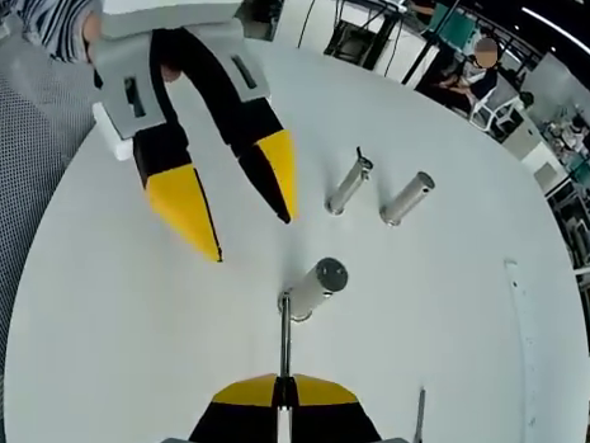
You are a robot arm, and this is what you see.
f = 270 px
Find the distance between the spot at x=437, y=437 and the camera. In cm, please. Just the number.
15.7

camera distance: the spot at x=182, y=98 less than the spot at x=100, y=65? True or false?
False.

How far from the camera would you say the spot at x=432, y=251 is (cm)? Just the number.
26.6

